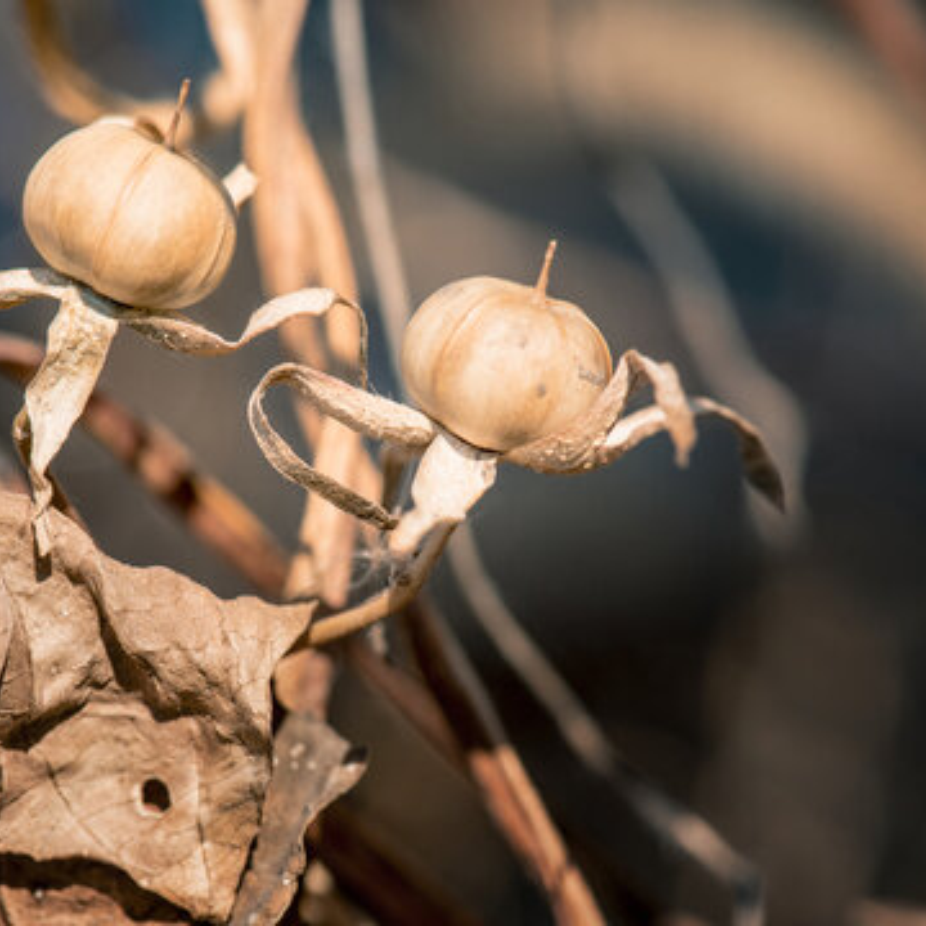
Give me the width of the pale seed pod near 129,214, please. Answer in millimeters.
11 mm

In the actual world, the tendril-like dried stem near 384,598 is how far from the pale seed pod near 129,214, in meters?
0.024 m

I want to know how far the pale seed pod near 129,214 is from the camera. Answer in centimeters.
8.8 cm

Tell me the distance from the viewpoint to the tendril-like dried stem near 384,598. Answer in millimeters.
93 mm

